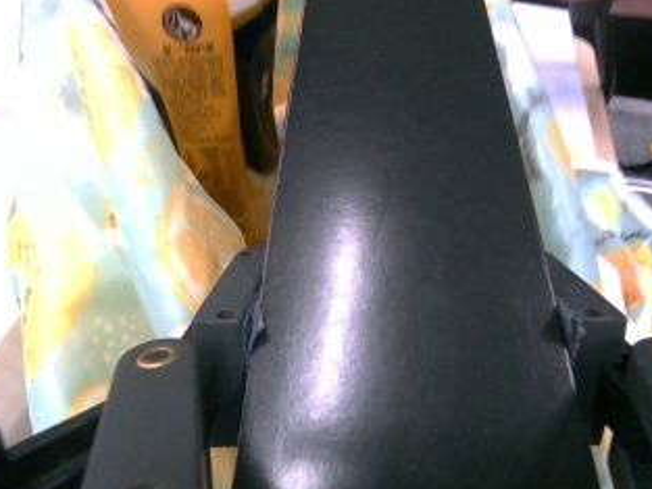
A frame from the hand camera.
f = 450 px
The spot at pixel [334, 23] lies at roughly 13 centimeters from the camera.
The Euclidean distance from the spot at pixel [207, 94] to the spot at pixel [511, 354] measures 13 centimeters.
From the camera, the spot at pixel [332, 125] is more distant than the spot at pixel [548, 402] by 3 centimeters.
The camera is separated from the spot at pixel [207, 94] by 16 centimeters.
The spot at pixel [511, 354] has a depth from the camera of 7 centimeters.
The spot at pixel [567, 400] is at a depth of 7 centimeters.
